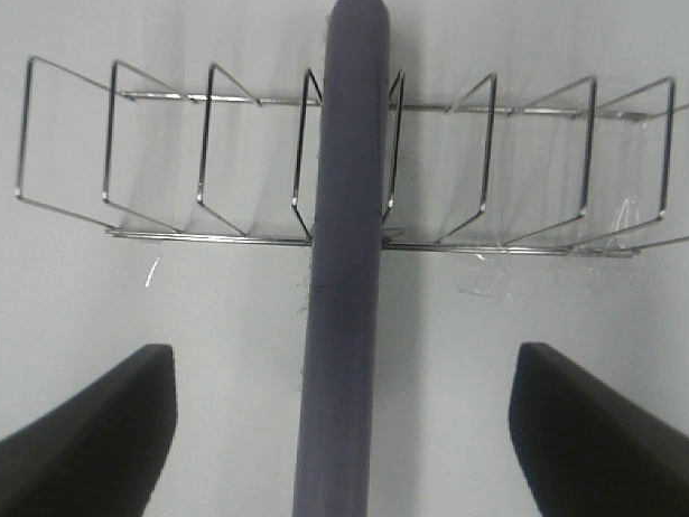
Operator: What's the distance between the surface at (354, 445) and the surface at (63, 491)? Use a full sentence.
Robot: The direct distance between the surface at (354, 445) and the surface at (63, 491) works out to 14.3 centimeters.
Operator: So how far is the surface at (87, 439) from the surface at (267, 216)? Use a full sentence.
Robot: Taking depth into account, the surface at (87, 439) and the surface at (267, 216) are 24.7 centimeters apart.
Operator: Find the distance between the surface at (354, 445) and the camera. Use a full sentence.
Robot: Measured from the camera, the surface at (354, 445) is 20.6 centimeters away.
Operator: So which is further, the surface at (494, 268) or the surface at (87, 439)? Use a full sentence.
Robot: Of the surface at (494, 268) and the surface at (87, 439), the one sitting further away is the surface at (494, 268).
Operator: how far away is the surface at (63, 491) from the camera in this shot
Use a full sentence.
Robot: Relative to the camera, the surface at (63, 491) sits at a depth of 7.5 centimeters.
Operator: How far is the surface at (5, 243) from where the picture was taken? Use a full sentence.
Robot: The picture puts the surface at (5, 243) at a depth of 32.1 centimeters.
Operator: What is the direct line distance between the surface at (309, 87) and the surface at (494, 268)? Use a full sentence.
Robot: distance from the surface at (309, 87) to the surface at (494, 268) is roughly 15.0 centimeters
